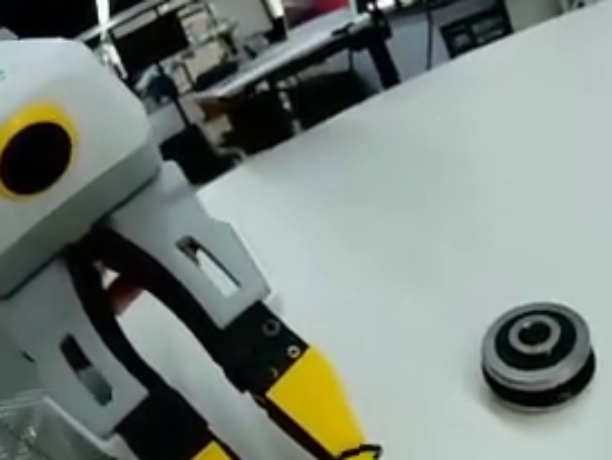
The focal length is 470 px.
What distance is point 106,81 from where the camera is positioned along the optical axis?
0.405 feet

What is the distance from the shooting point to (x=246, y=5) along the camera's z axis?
5.058 meters

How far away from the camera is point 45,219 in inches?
4.91

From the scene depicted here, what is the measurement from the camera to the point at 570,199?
251 mm

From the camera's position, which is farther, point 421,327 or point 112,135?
point 421,327

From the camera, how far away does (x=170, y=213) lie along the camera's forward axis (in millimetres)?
155

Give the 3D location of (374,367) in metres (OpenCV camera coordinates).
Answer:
(0.030, 0.061, 0.203)

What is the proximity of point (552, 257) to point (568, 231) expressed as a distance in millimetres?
25

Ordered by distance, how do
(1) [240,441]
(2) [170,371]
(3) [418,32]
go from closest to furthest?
(1) [240,441] → (2) [170,371] → (3) [418,32]

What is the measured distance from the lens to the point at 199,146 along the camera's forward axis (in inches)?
146.27

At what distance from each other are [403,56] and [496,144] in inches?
70.35

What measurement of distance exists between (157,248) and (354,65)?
2.208 meters

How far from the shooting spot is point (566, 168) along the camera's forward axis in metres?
0.284

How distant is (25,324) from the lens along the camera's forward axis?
13.1 cm

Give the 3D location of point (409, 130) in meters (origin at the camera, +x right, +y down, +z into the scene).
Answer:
(0.108, -0.104, 0.479)

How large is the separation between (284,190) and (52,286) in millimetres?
334

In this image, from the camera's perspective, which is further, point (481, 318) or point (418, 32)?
point (418, 32)

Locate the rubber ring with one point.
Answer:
[374,452]
